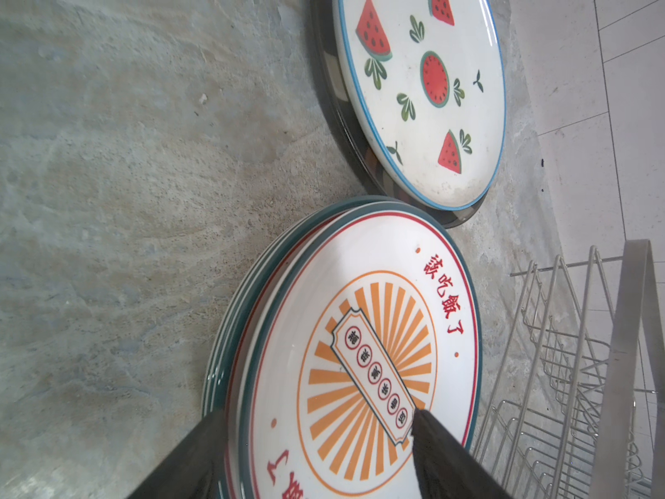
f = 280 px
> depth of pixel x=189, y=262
130 mm
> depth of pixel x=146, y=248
119 mm
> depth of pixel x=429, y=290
186 mm
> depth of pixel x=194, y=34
139 mm
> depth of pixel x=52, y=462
95 mm
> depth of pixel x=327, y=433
130 mm
